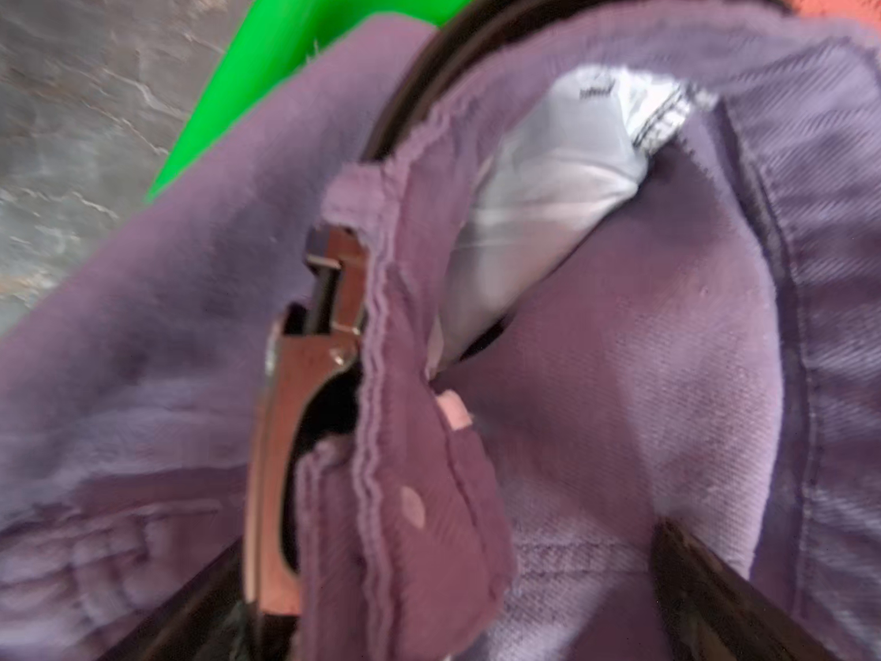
Q: To put the green basket @ (304, 12) at the image centre by turning the camera, should the camera turn left or right?
A: left
Q: If the green basket @ (304, 12) were pushed directly toward the centre of the photo, which way would it move in the image, left or right?
A: right
